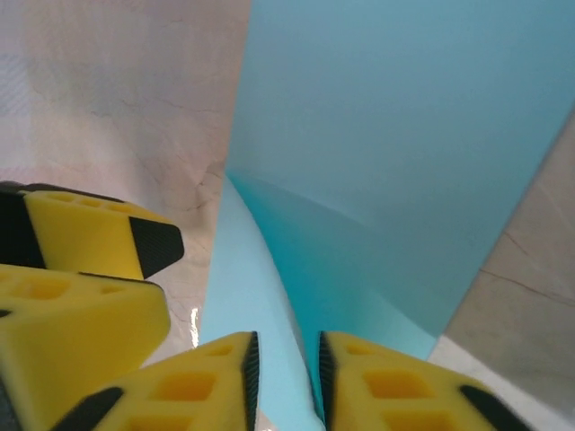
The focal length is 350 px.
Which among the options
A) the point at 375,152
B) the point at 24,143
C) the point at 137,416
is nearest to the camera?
the point at 137,416

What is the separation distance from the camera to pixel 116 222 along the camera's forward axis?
0.147 m

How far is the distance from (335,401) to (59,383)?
0.191 feet

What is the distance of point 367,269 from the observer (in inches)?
4.34

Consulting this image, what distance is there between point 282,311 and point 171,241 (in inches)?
2.25

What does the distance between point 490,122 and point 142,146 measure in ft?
0.541

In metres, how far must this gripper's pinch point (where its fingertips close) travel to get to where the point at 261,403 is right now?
0.088

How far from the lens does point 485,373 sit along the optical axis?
0.302 ft

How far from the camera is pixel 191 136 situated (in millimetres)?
157

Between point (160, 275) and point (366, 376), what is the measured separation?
0.161 m

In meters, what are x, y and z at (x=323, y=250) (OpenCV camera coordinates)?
(0.014, 0.011, 0.120)

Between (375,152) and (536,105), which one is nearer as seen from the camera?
(536,105)

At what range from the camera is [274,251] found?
0.448ft

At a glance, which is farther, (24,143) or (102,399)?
(24,143)

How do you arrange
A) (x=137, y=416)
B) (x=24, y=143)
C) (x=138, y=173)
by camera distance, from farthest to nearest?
1. (x=24, y=143)
2. (x=138, y=173)
3. (x=137, y=416)

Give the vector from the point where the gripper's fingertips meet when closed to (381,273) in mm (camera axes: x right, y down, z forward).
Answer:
(28, -18, 14)

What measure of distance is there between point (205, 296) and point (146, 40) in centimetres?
12.7

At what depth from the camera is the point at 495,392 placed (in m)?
0.091

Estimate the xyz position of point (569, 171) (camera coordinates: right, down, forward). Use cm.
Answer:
(5.9, -0.9, 7.3)

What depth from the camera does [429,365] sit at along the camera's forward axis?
0.070m

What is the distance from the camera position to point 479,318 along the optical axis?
9.0 centimetres

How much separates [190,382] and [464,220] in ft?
0.244

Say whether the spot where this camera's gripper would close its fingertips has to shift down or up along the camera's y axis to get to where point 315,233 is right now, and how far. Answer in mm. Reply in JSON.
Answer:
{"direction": "up", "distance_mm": 29}

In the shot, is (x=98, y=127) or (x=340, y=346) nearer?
(x=340, y=346)

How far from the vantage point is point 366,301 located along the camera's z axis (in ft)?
0.371

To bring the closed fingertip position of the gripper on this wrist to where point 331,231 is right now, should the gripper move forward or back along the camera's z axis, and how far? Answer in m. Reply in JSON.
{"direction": "forward", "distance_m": 0.024}

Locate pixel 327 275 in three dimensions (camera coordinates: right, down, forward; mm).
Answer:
(15, 20, 121)
